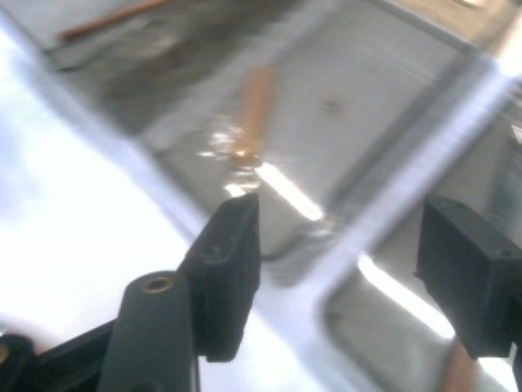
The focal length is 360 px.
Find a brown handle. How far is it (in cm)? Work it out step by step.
Location: (460, 371)
Edges: (447, 365), (478, 368)
Apparent size = sqrt((478 - 447)**2 + (368 - 365)**2) = 31 px
True size ~ 1.7 cm
Distance from the camera = focal length * true size / apparent size = 360 * 1.7 / 31 = 19.7 cm
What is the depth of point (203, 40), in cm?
32.9
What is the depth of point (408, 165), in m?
0.260
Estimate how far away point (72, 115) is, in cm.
30.6
